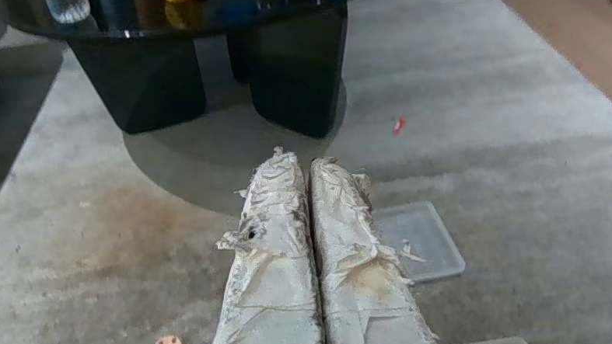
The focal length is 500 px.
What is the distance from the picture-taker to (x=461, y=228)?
0.999 meters

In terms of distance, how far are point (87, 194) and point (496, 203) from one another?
0.908 m

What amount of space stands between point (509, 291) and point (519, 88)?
680 millimetres

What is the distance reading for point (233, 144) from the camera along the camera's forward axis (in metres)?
1.257

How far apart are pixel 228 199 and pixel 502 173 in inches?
23.49

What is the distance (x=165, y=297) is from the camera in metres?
0.908

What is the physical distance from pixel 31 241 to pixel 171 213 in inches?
12.29

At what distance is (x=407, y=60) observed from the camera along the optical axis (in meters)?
1.527

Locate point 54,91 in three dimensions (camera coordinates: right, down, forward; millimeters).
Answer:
(-799, -256, 1542)

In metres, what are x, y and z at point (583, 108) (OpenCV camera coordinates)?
(0.668, -0.151, 1.287)

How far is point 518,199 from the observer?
1053mm

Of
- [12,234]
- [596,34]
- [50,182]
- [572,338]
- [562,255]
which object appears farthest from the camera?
[596,34]

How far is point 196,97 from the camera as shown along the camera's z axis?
131.1 cm

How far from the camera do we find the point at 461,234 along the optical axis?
98.8cm

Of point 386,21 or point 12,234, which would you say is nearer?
point 12,234

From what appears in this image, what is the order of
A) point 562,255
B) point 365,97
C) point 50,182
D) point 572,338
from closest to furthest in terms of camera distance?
1. point 572,338
2. point 562,255
3. point 50,182
4. point 365,97

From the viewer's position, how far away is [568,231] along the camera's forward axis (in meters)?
0.984

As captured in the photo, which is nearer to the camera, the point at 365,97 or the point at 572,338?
the point at 572,338

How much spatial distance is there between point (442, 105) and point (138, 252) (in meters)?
0.835

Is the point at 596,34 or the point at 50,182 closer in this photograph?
the point at 50,182

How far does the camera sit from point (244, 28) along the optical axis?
797 millimetres

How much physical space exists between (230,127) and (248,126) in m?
0.048

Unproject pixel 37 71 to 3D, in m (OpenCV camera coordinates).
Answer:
(-0.916, -0.345, 1.655)
